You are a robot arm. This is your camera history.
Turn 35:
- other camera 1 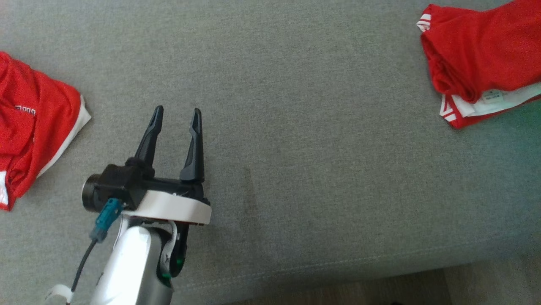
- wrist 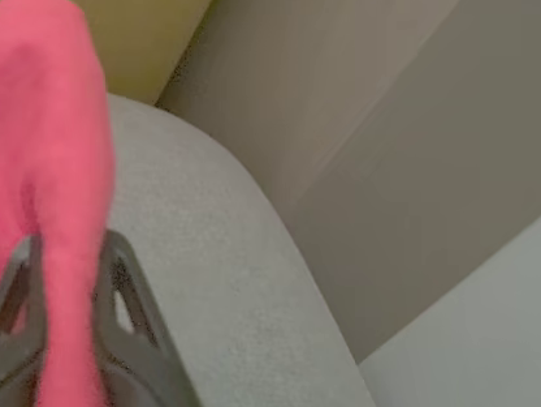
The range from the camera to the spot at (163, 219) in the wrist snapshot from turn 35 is 33.2 centimeters.
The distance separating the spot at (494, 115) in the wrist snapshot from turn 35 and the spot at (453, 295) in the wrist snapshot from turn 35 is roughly 24.0 centimeters.
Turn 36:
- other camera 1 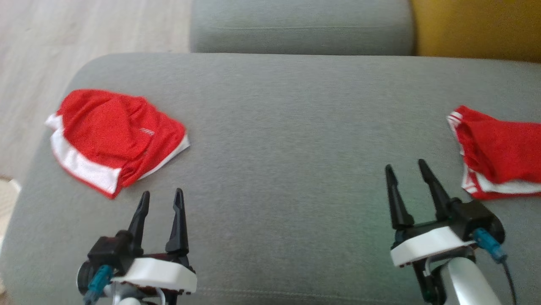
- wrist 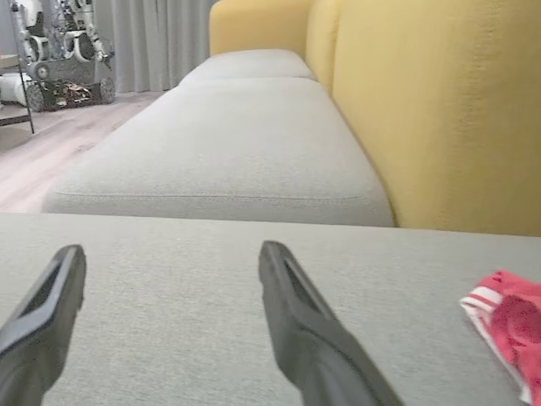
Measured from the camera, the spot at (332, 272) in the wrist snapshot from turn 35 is 54.9 centimeters away.
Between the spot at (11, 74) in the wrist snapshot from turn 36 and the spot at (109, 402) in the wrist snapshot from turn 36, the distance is 367.2 centimeters.
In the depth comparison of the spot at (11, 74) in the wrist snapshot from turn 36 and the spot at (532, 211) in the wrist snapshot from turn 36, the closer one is the spot at (532, 211) in the wrist snapshot from turn 36.
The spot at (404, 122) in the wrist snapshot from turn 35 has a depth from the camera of 43.4 centimeters.
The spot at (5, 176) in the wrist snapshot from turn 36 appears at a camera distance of 167.4 centimeters.
